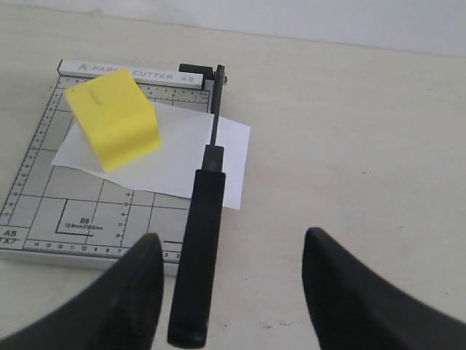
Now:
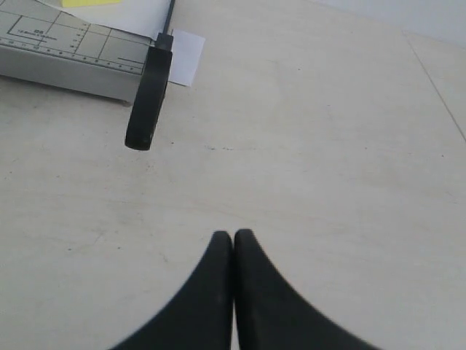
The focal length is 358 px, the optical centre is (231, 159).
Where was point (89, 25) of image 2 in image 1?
[132, 194]
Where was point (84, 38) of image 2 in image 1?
[128, 217]
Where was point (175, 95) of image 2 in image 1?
[225, 247]
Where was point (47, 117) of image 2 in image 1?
hidden
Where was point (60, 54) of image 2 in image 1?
[107, 252]
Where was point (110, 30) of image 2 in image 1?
[154, 197]
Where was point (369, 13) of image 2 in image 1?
[455, 50]
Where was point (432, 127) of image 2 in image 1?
out of view
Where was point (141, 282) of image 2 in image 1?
out of view
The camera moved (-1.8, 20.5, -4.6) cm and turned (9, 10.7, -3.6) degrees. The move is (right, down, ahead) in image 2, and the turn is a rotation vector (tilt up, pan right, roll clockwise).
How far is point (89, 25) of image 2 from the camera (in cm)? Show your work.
In image 1: (132, 194)
Lens distortion: small
With the camera's turn undone = (132, 194) rotated by (-9, -10.7, 3.6) degrees = (47, 248)
Shift in y = 248 − 25 = 223 px
Pixels from centre = 248 − 159 = 89 px
Depth = (focal length × move down − pixels from centre × move ahead) ÷ shift = (358 × 20.5 − 89 × (-4.6)) ÷ 223 = (7339 − (-409.4)) ÷ 223 = 7748.4 ÷ 223 = 34.7 cm
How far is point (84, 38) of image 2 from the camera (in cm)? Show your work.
In image 1: (128, 217)
Lens distortion: small
With the camera's turn undone = (128, 217) rotated by (-9, -10.7, 3.6) degrees = (39, 274)
Shift in y = 274 − 38 = 236 px
Pixels from centre = 274 − 159 = 115 px
Depth = (focal length × move down − pixels from centre × move ahead) ÷ shift = (358 × 20.5 − 115 × (-4.6)) ÷ 236 = (7339 − (-529)) ÷ 236 = 7868 ÷ 236 = 33.3 cm
